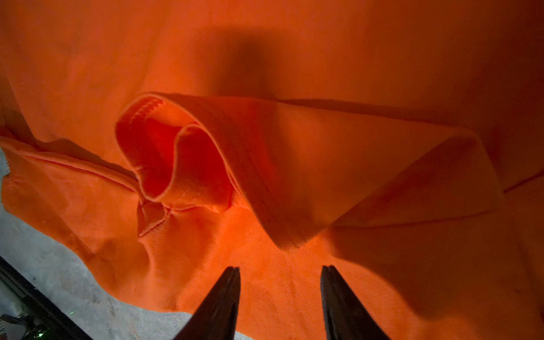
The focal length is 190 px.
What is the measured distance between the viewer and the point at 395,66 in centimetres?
8.4

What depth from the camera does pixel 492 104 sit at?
7.6 cm

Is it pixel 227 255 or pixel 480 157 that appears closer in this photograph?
pixel 480 157

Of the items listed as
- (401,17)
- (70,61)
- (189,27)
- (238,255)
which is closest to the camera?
(401,17)

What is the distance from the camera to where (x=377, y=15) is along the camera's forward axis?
8.3 cm

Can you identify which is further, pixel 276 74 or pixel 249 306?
pixel 249 306

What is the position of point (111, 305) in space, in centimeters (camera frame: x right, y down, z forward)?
(-22.4, 17.4, 25.9)

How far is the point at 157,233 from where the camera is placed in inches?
4.85

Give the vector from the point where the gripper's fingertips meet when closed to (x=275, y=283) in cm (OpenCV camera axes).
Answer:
(-0.1, 2.5, 3.9)

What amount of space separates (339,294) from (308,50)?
103 mm

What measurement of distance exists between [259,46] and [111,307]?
1.170 feet

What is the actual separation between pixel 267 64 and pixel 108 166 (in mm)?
176

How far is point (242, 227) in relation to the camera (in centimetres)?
13.5

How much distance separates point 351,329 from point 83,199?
0.262 m

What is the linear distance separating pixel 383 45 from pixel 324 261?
4.40 inches

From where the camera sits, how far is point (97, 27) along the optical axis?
0.466 ft

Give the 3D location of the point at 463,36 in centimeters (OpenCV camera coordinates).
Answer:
(7.4, -4.8, 7.5)

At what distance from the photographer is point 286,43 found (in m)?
0.097

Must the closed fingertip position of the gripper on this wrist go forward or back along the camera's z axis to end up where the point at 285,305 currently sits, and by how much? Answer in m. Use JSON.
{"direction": "forward", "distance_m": 0.040}

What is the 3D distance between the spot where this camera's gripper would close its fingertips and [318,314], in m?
0.058

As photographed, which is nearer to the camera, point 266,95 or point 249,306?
point 266,95

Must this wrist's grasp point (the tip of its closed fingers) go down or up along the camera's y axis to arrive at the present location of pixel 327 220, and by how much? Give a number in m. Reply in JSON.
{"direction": "up", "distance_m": 0.025}

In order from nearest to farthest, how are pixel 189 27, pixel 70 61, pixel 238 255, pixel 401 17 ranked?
pixel 401 17 → pixel 189 27 → pixel 238 255 → pixel 70 61

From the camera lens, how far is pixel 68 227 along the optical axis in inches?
8.46

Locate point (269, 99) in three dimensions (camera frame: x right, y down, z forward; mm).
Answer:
(-4, -35, 106)

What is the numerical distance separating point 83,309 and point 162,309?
258 millimetres

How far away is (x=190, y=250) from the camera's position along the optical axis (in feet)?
0.457
